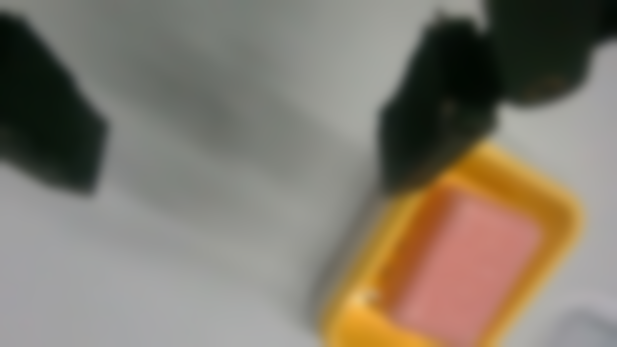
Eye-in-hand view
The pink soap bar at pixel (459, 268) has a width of 5.7 cm.
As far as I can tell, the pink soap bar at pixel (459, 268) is 16.6 cm from the camera.
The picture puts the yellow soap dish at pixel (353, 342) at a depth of 18.8 cm.
